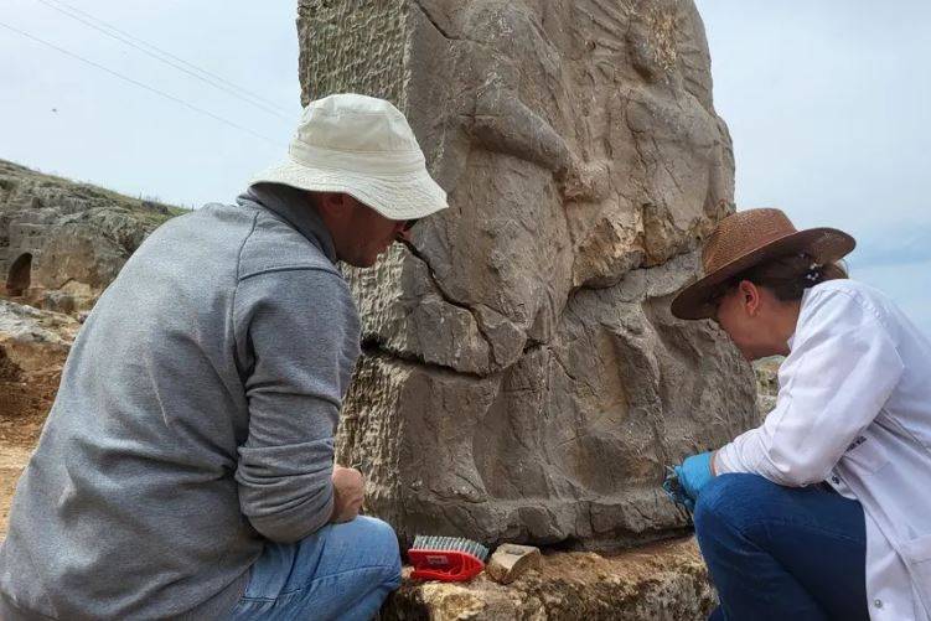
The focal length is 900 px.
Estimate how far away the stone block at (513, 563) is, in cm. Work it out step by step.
Opposite edges: (486, 563), (540, 563)
Real span across the view ≈ 14.9 cm
Apparent span = 540 - 486 = 54 px
Depth = focal length · real span / apparent span = 900 · 14.9 / 54 = 248.3 cm
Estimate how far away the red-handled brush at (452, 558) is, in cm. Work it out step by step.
Opposite edges: (406, 556), (485, 561)
Real span across the view ≈ 21.0 cm
Apparent span = √((485 - 406)² + (561 - 556)²) = 79 px
Depth = focal length · real span / apparent span = 900 · 21.0 / 79 = 239.2 cm
